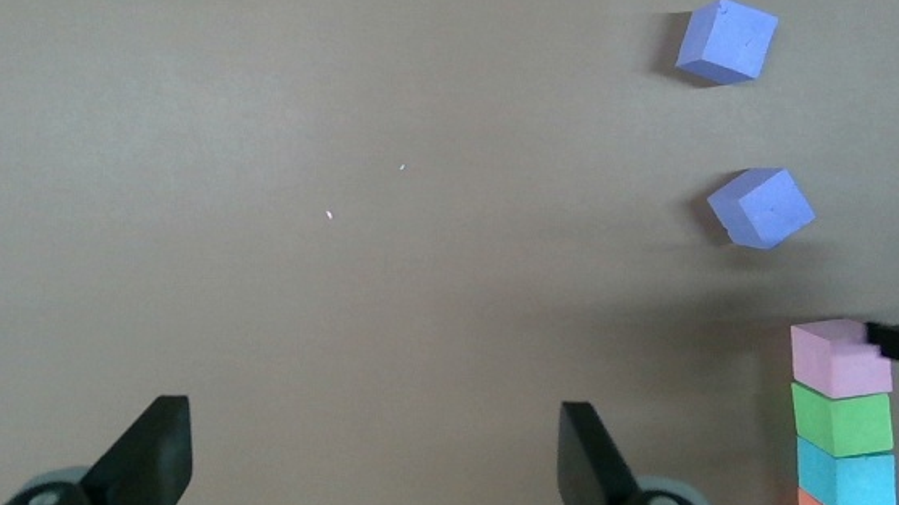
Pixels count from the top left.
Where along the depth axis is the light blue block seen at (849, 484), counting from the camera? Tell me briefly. Somewhere near 0.620 meters.
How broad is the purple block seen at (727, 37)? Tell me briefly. My estimate is 0.078 meters.
